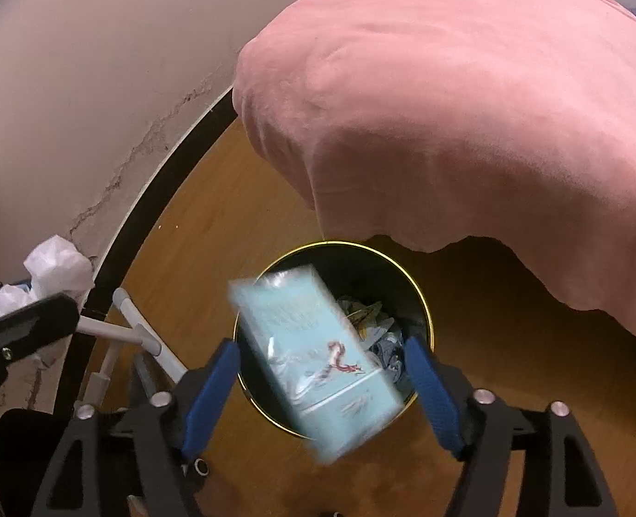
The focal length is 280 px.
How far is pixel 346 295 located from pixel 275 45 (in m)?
0.41

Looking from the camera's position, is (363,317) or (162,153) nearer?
(363,317)

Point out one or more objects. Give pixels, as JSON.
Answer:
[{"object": "light blue box", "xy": [317, 361]}]

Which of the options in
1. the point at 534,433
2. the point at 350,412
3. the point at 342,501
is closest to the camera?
the point at 534,433

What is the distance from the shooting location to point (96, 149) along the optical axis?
0.56 metres

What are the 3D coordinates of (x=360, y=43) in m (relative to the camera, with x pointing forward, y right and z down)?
(0.222, 0.041, -0.215)

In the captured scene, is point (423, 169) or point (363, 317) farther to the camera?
point (363, 317)

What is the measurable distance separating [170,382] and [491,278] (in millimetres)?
778

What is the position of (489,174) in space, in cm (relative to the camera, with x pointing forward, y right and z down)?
(17.5, 12.5, -6.3)

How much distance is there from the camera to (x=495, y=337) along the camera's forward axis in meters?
0.45

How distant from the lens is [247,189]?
750mm

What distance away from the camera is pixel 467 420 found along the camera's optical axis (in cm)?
6.2

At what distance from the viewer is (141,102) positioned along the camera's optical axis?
0.61 meters

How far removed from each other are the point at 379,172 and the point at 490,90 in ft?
0.40

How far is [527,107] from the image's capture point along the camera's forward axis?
140 millimetres

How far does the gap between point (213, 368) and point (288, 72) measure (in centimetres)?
28.4

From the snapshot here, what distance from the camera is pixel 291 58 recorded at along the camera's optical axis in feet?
0.81

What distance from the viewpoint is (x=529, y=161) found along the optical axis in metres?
0.15
